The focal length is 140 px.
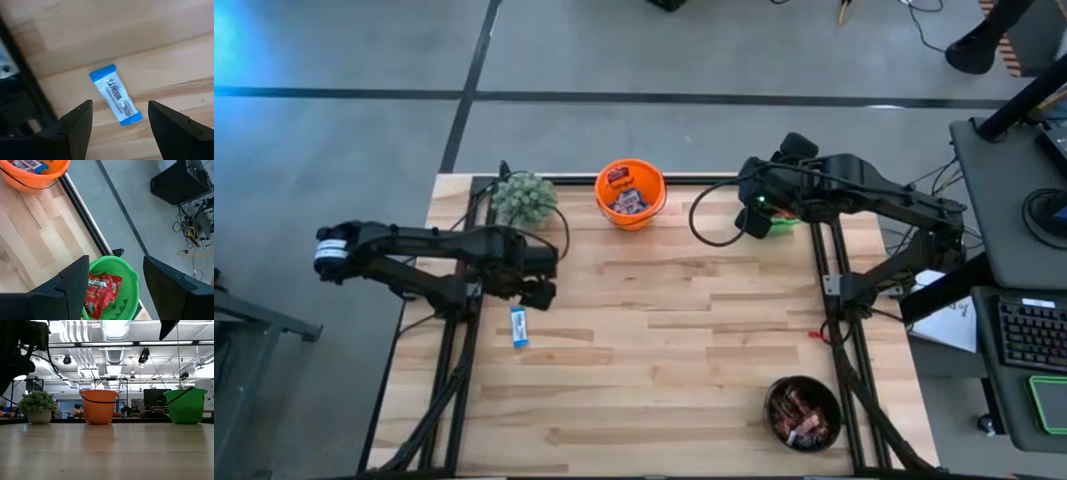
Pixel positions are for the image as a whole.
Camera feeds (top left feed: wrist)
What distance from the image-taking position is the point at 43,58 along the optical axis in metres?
0.19

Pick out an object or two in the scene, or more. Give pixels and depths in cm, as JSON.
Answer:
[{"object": "blue-and-white candy bar", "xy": [115, 94], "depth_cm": 19.5}, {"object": "wooden desk", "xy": [178, 53], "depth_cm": 17.7}]

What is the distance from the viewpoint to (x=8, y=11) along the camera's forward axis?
17.0 cm

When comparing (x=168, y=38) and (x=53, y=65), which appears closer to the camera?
(x=168, y=38)

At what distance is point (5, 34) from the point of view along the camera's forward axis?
17.3 centimetres

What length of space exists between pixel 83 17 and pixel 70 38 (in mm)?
30

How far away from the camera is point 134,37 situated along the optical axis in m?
0.17

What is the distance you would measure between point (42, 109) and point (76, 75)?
0.07 meters

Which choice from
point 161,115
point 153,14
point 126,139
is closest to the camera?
point 161,115

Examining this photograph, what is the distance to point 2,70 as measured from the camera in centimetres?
17.4

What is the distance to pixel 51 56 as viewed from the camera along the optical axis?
190mm

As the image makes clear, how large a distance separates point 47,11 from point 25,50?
60 millimetres

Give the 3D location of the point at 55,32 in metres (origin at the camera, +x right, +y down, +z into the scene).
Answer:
(-0.063, -0.058, 0.176)

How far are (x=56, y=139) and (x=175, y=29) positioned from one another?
0.558ft

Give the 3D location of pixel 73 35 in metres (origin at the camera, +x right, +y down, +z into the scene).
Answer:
(-0.041, -0.054, 0.177)

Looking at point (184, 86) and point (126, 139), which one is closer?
point (184, 86)

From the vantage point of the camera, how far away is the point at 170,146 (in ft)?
0.25

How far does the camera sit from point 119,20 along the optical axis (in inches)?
6.54
